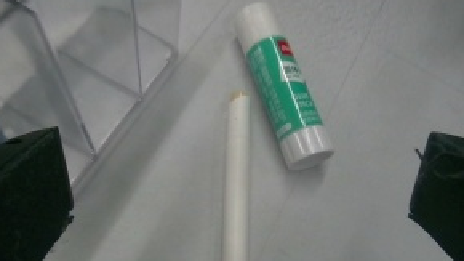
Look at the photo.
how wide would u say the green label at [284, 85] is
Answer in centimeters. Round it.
Maybe 2 centimeters.
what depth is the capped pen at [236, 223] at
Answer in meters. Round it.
About 0.17 meters.
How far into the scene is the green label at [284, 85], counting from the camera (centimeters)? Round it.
18 centimeters, roughly.
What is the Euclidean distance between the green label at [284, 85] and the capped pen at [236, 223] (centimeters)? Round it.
Looks like 8 centimeters.
